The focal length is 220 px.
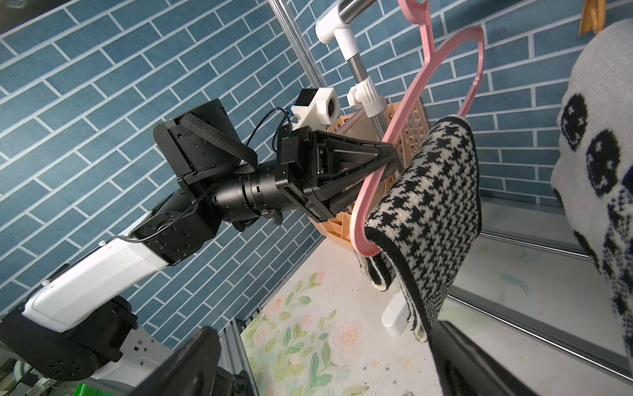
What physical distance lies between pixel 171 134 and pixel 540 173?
26.08 inches

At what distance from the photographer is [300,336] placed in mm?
588

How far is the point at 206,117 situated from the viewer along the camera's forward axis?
0.216 m

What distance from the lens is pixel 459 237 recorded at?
0.993 ft

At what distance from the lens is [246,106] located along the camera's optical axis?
26.79 inches

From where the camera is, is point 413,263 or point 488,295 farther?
point 488,295

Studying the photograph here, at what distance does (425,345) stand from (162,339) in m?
0.857

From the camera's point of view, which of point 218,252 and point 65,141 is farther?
point 218,252

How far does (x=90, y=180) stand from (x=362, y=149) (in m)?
0.670

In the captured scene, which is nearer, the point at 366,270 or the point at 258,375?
the point at 366,270

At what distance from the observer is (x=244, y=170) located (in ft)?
0.803

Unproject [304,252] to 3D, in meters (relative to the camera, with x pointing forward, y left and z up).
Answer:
(0.876, 0.053, -0.180)

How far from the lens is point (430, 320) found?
29.3 cm

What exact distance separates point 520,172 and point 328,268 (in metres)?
0.537

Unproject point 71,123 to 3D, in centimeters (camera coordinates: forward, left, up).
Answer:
(50.1, 55.7, 16.8)

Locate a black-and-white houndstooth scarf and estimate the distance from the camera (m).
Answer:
(432, 199), 0.256 m

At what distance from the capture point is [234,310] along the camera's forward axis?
0.782 metres

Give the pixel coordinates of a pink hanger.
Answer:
(403, 102)

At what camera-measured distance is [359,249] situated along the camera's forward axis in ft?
0.756
